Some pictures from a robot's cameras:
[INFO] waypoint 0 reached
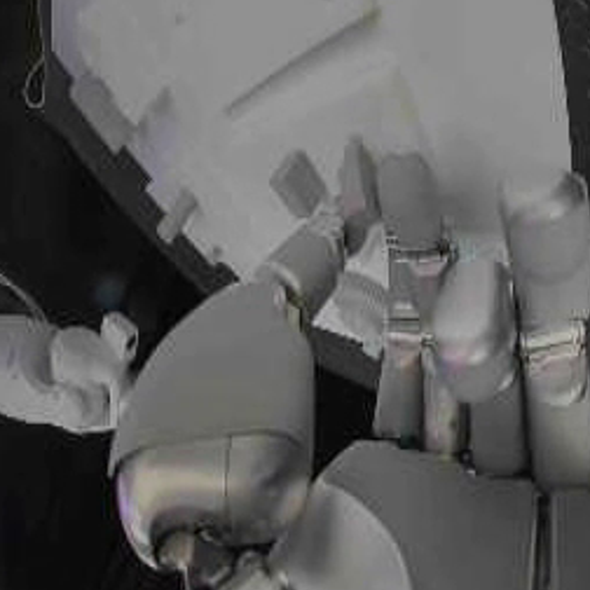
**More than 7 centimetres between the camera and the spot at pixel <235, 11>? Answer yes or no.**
yes

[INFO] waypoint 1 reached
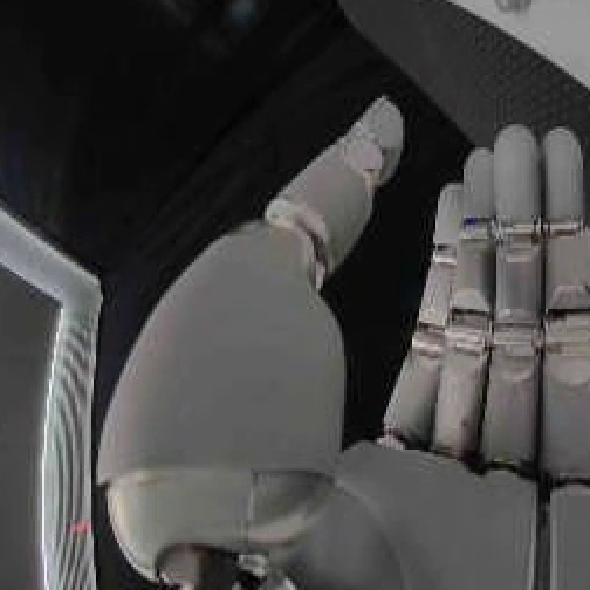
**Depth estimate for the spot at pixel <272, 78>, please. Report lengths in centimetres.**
about 143.3 centimetres

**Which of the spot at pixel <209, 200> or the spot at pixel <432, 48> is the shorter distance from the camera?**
the spot at pixel <432, 48>

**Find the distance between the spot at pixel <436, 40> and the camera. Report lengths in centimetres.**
about 33.2 centimetres

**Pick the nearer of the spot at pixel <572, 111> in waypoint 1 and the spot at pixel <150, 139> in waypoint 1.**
the spot at pixel <572, 111> in waypoint 1

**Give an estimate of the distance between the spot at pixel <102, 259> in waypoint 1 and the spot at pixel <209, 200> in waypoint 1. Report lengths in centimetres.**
about 77.9 centimetres

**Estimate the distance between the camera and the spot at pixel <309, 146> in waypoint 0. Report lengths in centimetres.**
about 13.7 centimetres

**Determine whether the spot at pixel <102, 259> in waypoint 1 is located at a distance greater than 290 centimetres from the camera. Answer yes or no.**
no

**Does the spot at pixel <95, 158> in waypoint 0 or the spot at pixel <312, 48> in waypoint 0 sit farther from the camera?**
the spot at pixel <95, 158> in waypoint 0

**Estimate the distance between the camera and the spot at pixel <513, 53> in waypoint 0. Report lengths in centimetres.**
about 6.6 centimetres

